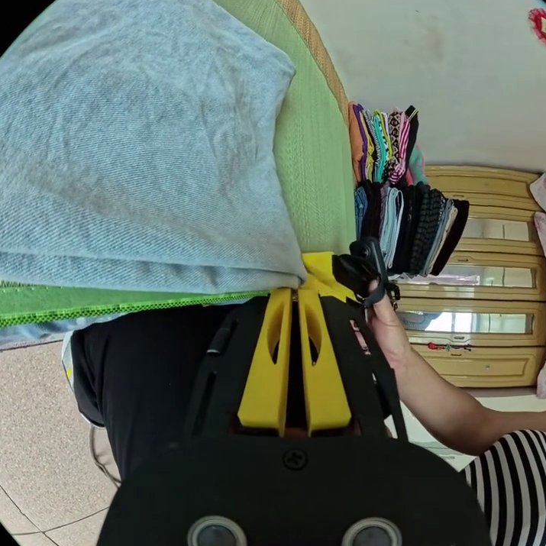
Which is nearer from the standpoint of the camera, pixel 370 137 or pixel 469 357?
pixel 370 137

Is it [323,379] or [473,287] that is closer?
[323,379]

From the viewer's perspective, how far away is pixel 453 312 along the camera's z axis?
1020 mm

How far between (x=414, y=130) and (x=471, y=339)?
1230 mm

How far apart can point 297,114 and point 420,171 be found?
85.5cm

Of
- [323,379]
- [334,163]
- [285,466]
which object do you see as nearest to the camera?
[285,466]

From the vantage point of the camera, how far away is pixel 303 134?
342 mm

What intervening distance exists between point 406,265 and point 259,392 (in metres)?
0.748

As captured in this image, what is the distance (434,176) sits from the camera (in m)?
1.100

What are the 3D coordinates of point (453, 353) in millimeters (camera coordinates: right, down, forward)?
(1136, 486, 986)

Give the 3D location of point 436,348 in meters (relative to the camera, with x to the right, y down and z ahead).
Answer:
(1.034, 0.459, 1.054)

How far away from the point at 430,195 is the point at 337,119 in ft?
1.296

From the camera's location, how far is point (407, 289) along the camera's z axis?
1.220 meters

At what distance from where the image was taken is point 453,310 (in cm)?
102.4

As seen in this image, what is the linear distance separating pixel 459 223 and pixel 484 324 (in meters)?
0.877

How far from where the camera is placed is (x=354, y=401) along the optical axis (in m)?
0.060

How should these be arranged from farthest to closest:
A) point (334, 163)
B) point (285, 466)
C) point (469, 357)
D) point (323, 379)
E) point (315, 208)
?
point (469, 357)
point (334, 163)
point (315, 208)
point (323, 379)
point (285, 466)

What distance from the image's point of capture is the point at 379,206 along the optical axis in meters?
0.658

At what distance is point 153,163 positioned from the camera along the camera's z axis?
0.295ft

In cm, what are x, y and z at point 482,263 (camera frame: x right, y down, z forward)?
(126.8, -10.6, 92.2)

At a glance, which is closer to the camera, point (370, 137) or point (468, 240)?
point (370, 137)

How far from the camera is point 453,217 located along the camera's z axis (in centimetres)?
57.9

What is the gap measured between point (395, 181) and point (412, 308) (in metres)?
0.885
